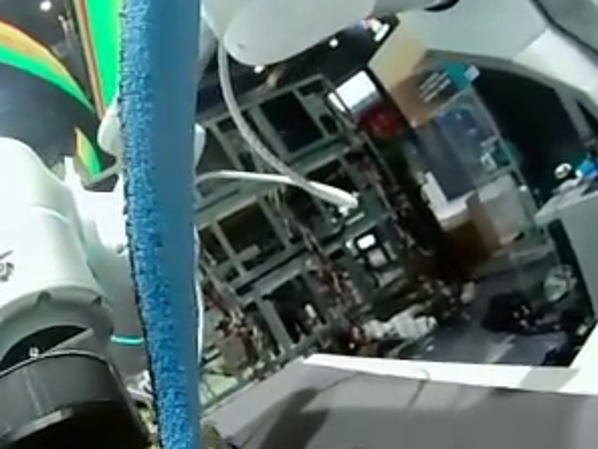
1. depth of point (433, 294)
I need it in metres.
2.85 meters
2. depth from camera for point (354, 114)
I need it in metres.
2.80 meters
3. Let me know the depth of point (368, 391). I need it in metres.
0.54 meters
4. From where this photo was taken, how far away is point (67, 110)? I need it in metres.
5.41 meters
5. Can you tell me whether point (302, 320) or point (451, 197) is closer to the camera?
Point (302, 320)
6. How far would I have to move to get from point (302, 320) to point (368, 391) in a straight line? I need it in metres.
2.03 meters
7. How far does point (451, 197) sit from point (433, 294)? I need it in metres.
0.80 meters
